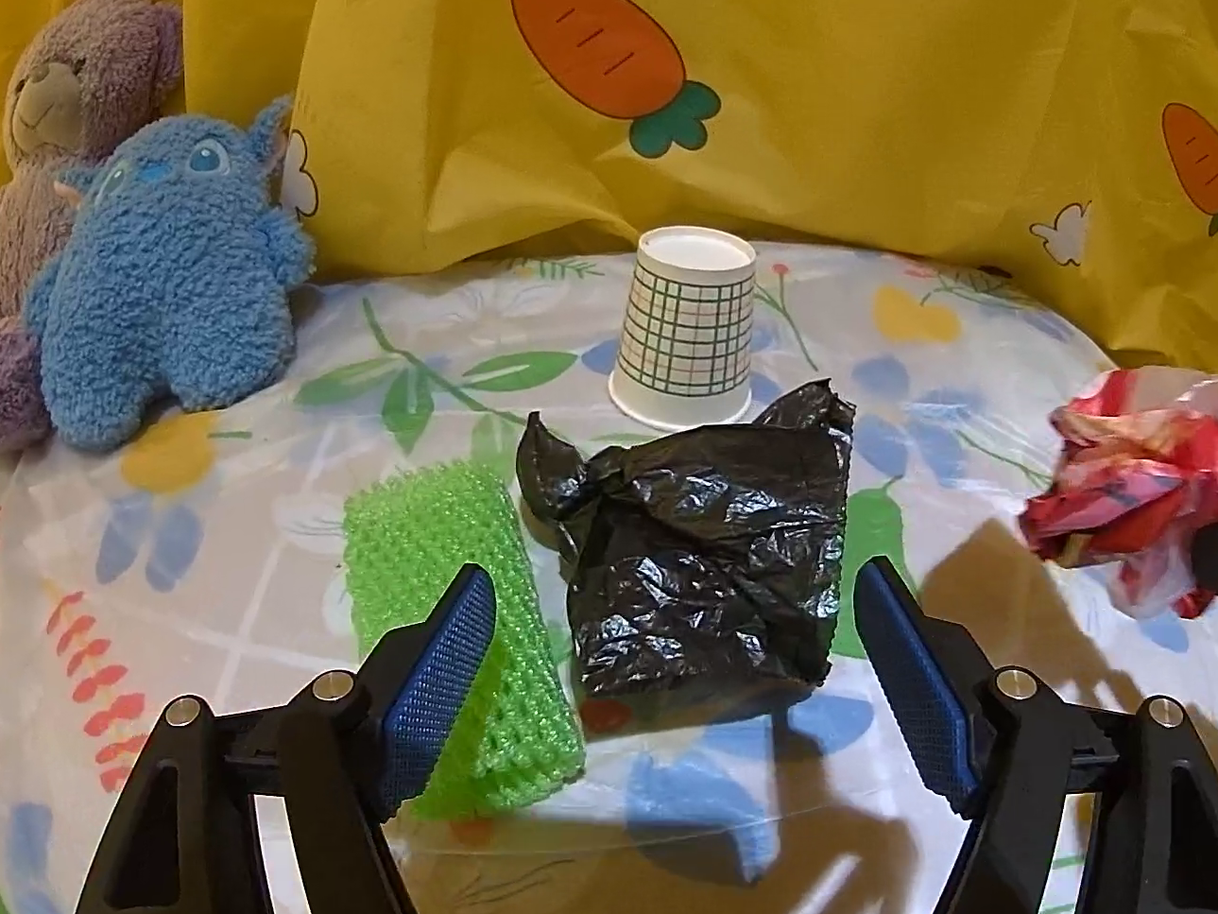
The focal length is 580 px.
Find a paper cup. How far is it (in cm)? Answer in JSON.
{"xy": [684, 336], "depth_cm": 24.0}
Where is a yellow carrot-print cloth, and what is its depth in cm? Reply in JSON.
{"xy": [800, 3], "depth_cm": 28.0}
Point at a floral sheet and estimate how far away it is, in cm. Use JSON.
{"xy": [731, 882], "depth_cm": 11.8}
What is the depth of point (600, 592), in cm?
13.8
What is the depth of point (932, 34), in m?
0.260
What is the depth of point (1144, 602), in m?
0.111
